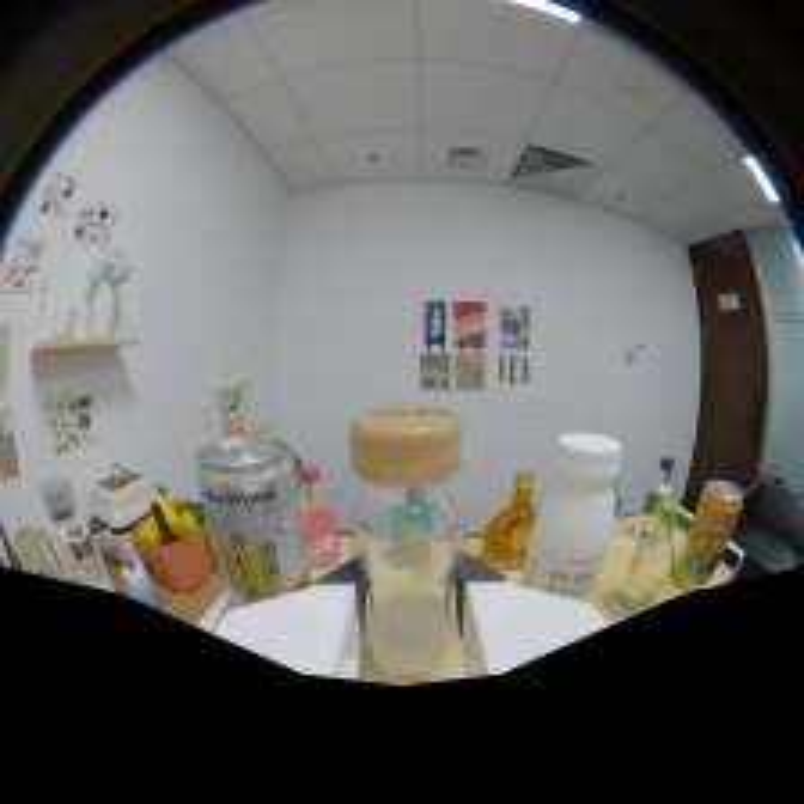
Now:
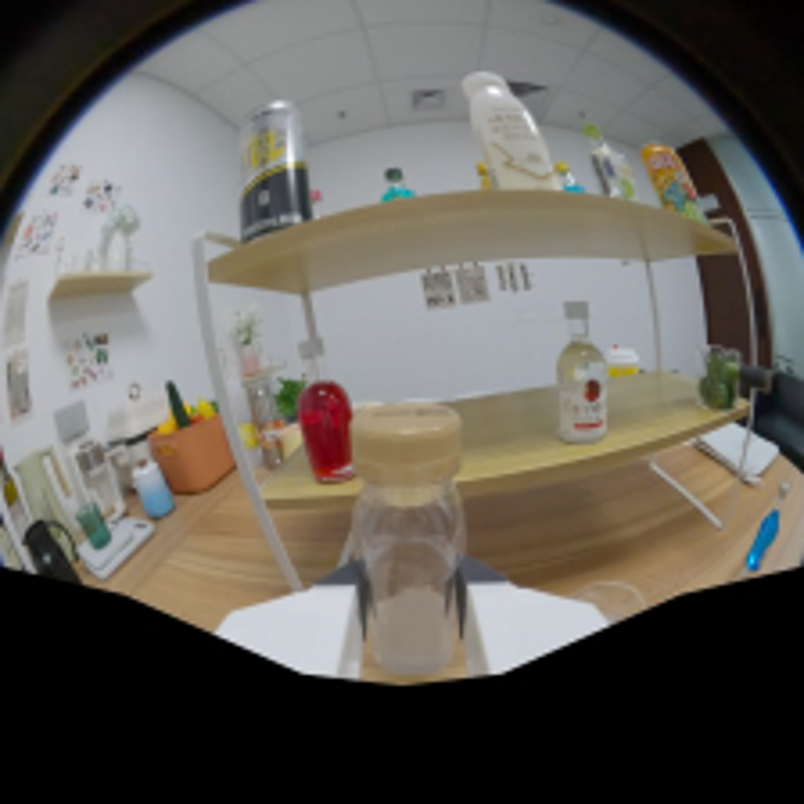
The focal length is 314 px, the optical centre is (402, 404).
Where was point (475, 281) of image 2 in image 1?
[474, 368]
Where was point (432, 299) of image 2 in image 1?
[427, 381]
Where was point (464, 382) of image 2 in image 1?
hidden
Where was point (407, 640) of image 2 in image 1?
moved
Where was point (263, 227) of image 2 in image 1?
hidden
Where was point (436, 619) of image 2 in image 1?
moved
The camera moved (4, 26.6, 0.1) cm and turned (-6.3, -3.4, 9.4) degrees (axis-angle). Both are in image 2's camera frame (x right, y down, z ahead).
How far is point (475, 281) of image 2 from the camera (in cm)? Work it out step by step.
Match in image 1: (474, 368)
Lens distortion: too large to triangulate
Depth by eye ≈ 184.2 cm
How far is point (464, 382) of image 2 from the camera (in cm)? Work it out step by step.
Match in image 1: hidden, so can't triangulate
Depth by eye ≈ 201.5 cm
